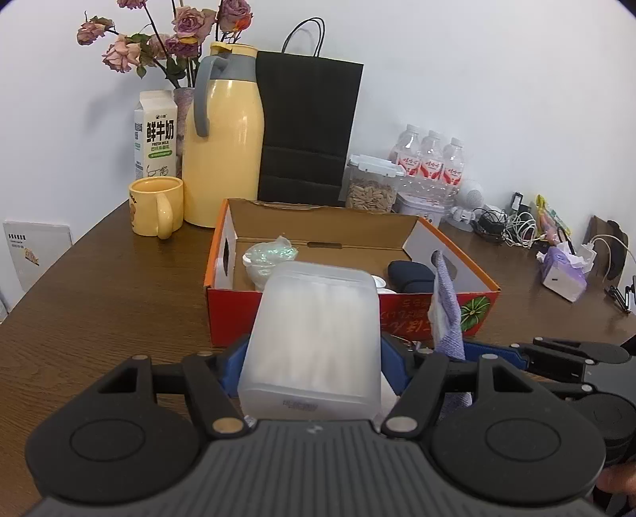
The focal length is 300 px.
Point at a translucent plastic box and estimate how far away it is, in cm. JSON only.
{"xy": [314, 338], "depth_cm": 12.6}
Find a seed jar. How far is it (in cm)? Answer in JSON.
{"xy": [372, 183], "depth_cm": 58.5}
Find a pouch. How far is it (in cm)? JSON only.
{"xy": [449, 310], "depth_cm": 19.4}
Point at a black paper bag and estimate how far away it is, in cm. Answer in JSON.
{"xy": [310, 127], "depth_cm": 54.2}
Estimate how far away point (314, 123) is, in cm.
53.7
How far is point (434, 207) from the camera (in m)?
0.620
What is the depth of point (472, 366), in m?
0.090
